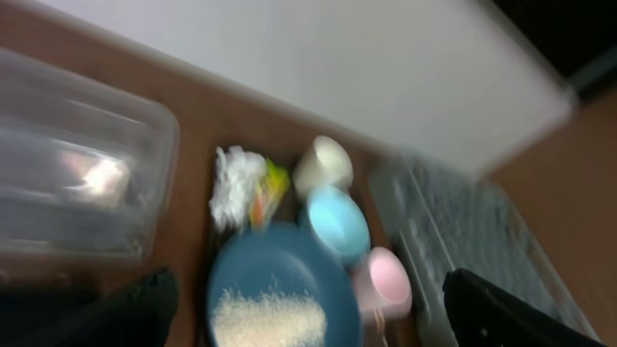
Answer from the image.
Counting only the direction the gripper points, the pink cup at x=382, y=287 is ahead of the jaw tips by 240 millimetres.
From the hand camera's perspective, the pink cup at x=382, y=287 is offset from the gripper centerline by 249 millimetres down.
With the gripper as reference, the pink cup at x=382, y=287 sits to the right.
